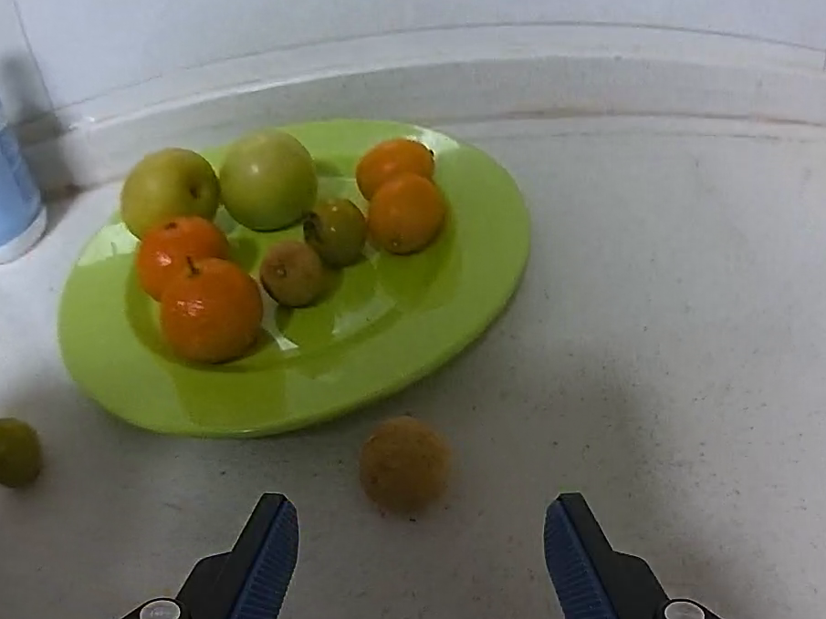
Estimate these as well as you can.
Query: If the arm is centered on the small green fruit at [9, 449] and needs to be centered on the brown round fruit at [404, 463], does it move left or right in the camera view?
A. right
B. left
Result: A
Query: Interpolating halfway from the small green fruit at [9, 449] toward the brown round fruit at [404, 463], is the new point to the left or right of where you started?
A. right
B. left
Result: A
